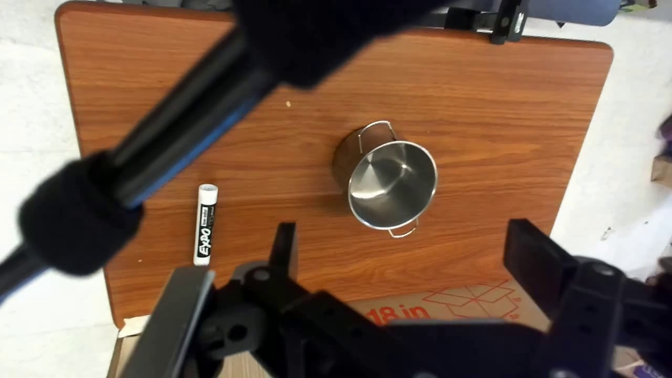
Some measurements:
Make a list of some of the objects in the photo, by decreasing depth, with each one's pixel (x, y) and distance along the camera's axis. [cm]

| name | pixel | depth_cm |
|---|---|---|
| brown cardboard box | [506, 300] | 54.2 |
| stainless steel pot | [388, 181] | 44.6 |
| white Expo marker | [208, 193] | 37.5 |

